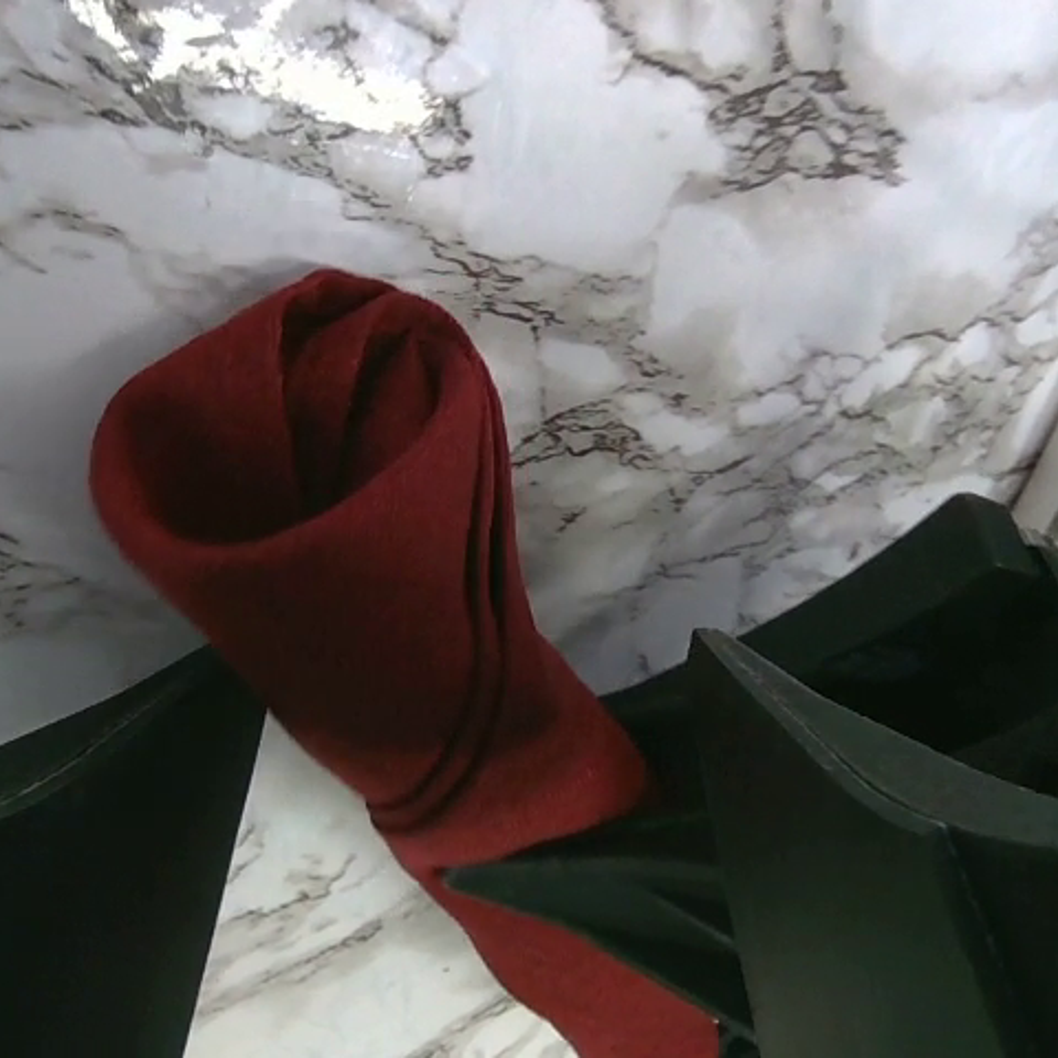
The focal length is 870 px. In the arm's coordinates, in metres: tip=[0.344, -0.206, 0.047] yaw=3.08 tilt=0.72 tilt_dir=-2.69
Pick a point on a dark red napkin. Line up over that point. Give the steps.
Dark red napkin: at (303, 472)
Going straight down, the gripper lands at: (475, 648)
Gap right in the image ≈ -0.021 m
Gap up in the image ≈ 0.036 m
Image right, in the arm's axes = (cos(yaw), sin(yaw)) = (cos(3.08), sin(3.08)) = (-0.998, 0.062)
Image up, in the arm's axes = (-sin(yaw), cos(yaw)) = (-0.062, -0.998)
Move = gap right × image right + gap up × image up = -0.021 × (-0.998, 0.062) + 0.036 × (-0.062, -0.998) = (0.019, -0.037) m
New position = tip + move = (0.344, -0.206) + (0.019, -0.037) = (0.363, -0.243) m
Distance to move = √(0.019² + (-0.037)²) = 0.042 m
Already lined up (within 0.02 m)? 0.042 ≥ 0.02, so no
